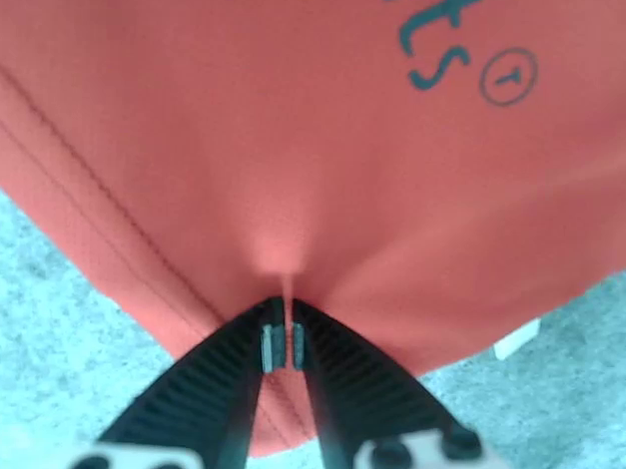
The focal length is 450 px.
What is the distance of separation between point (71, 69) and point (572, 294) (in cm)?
14.1

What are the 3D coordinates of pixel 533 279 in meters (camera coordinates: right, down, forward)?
(0.062, 0.013, 0.128)

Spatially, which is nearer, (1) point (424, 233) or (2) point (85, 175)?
(2) point (85, 175)

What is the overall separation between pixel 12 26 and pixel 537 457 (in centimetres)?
24.5

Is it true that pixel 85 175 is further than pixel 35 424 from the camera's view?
No

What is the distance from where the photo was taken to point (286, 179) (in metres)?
0.099

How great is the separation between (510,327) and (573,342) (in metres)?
0.041

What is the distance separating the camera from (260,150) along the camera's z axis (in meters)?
0.095

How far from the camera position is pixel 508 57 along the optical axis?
0.092 metres

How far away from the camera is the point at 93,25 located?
3.00 inches

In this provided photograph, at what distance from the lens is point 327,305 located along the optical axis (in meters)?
0.124

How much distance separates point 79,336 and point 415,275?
0.298 ft

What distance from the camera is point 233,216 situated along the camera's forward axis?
0.103 meters

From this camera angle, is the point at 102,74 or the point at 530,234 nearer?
the point at 102,74

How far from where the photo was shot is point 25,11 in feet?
0.241

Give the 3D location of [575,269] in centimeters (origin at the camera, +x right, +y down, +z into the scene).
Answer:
(7.4, 1.0, 12.8)

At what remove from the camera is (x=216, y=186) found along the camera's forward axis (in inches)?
3.87
